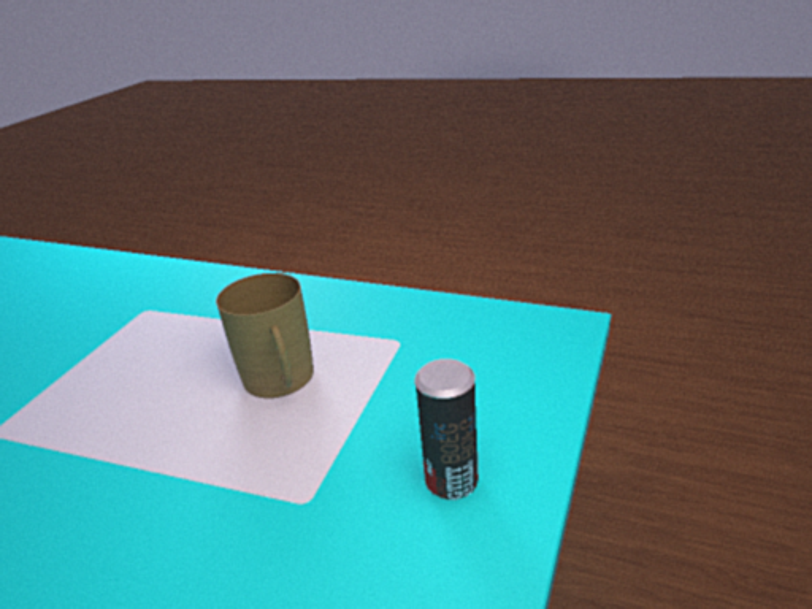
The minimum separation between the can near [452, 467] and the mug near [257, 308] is 0.185 metres.
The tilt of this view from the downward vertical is 59°.
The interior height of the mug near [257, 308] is 0.120 metres.
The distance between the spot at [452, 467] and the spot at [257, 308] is 0.350 metres.
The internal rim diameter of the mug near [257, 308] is 0.096 metres.
